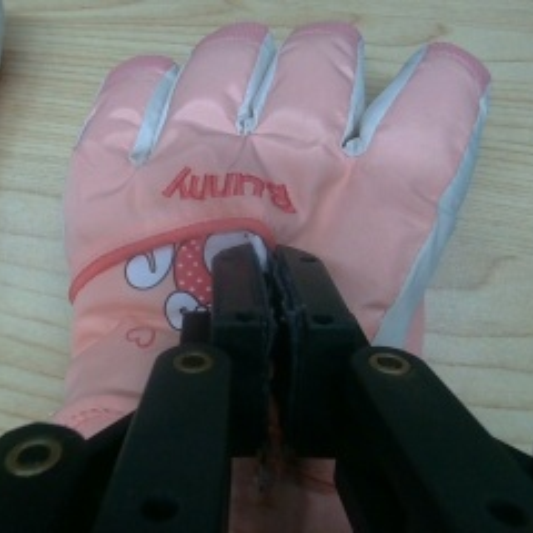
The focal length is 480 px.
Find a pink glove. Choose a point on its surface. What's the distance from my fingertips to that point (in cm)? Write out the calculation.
Where the fingertips would meet: at (252, 294), depth ≈ 11.2 cm
Pink glove: at (236, 149), depth ≈ 12.9 cm
Forward = object depth - fingertip depth = 12.9 - 11.2 = 1.7 cm
Right of the fingertips ≈ -0.3 cm
Down from the fingertips ≈ -3.8 cm
Total distance = √(forward² + right² + down²) = √(1.7² + (-0.3)² + (-3.8)²) = 4.2 cm
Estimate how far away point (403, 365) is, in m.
0.07
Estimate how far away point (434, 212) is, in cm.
12.0
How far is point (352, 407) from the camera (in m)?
0.07
